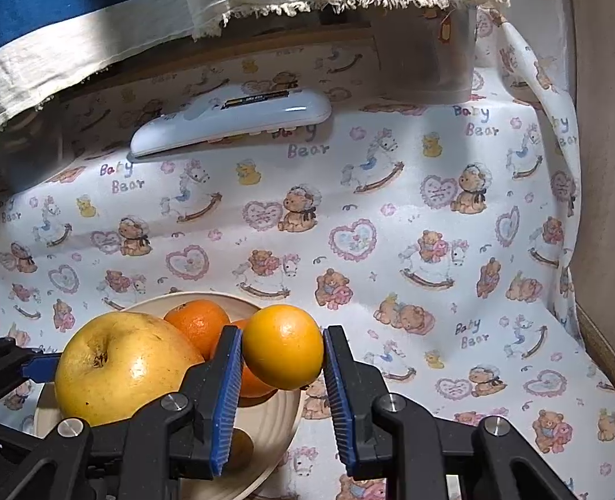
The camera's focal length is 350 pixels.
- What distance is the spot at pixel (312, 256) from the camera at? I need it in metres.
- That's 0.272 m.
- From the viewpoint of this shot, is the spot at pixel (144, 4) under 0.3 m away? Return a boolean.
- true
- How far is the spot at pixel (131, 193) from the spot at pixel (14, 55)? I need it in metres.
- Approximately 0.134 m.
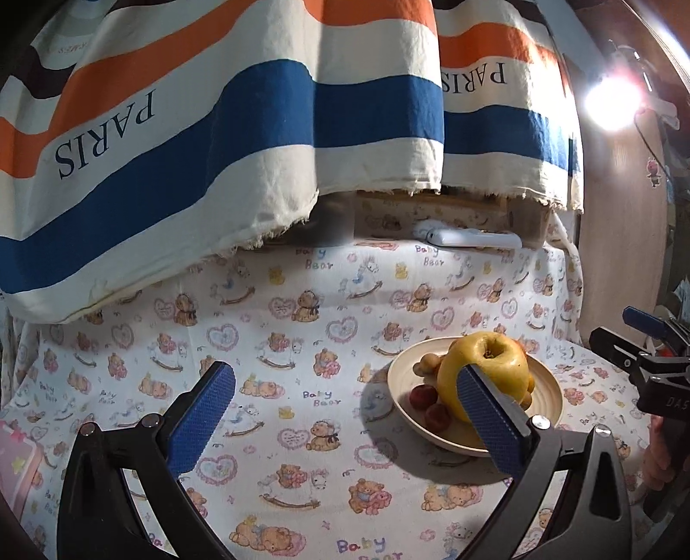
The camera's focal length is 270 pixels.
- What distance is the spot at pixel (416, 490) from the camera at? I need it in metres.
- That's 0.146 m.
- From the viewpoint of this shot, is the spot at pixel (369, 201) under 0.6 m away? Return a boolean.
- true
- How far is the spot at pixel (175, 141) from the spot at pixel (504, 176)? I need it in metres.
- Approximately 0.338 m.
